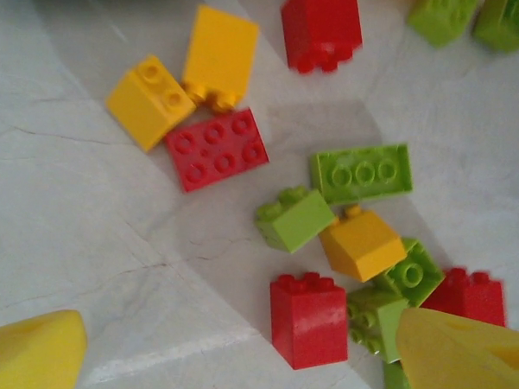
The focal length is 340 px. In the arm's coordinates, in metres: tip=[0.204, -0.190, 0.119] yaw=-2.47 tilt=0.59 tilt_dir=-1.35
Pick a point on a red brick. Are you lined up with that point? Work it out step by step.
Red brick: pixel (309, 319)
Going straight down, the gripper lands at: (188, 274)
Offset right in the picture ≈ 0.058 m
Offset up in the picture ≈ -0.022 m
Picture right, in the arm's axes = (cos(yaw), sin(yaw)) = (cos(-2.47), sin(-2.47)) = (-0.783, -0.622)
Picture up, in the arm's axes = (-sin(yaw), cos(yaw)) = (0.622, -0.783)
Move = offset right · picture right + offset up · picture up = 0.058 · (-0.783, -0.622) + (-0.022) · (0.622, -0.783) = (-0.059, -0.019) m
Target = tip + move = (0.204, -0.190) + (-0.059, -0.019) = (0.145, -0.209) m
Length of the move = √((-0.059)² + (-0.019)²) = 0.062 m
Lined up (within 0.02 m)? 0.062 ≥ 0.02, so no
